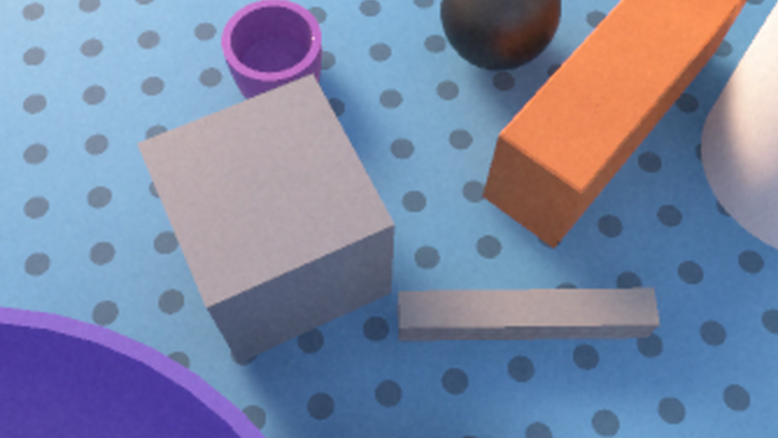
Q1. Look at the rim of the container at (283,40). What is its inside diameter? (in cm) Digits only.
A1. 3

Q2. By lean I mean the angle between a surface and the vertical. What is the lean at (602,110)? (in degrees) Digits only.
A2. 90

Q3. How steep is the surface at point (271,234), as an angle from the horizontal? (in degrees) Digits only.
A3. 0

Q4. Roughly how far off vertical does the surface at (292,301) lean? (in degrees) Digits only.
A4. 0

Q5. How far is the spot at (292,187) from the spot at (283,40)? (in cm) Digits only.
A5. 10

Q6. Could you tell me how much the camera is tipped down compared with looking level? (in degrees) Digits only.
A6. 65

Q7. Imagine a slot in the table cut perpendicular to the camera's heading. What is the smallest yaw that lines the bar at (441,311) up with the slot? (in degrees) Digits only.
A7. 1

